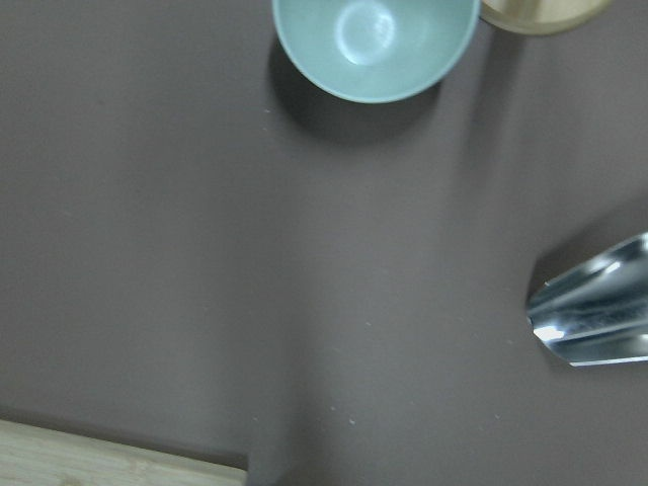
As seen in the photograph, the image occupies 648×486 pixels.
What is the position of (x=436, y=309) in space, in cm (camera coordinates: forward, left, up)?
(37.8, -9.0, -5.5)

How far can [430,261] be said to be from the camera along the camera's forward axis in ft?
1.232

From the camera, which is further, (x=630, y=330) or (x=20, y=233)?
(x=20, y=233)

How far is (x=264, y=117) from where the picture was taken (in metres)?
0.370

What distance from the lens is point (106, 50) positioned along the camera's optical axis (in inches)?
14.53

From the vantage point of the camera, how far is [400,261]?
376 mm

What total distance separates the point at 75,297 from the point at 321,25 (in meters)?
0.292

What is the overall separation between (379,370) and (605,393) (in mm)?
185

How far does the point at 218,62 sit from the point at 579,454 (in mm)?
432

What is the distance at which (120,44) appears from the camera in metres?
0.368

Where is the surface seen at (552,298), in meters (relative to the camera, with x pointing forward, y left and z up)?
(0.358, -0.174, -0.043)

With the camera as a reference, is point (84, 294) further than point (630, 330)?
Yes

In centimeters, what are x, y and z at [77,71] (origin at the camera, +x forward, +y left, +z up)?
(37.1, 19.7, 13.5)

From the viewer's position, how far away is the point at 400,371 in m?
0.383

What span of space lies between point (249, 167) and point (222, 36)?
4.07 inches

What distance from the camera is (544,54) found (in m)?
0.361

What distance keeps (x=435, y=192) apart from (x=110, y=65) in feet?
0.906

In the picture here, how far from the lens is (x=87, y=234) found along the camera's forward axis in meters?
0.380

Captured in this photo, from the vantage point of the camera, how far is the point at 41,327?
387 mm
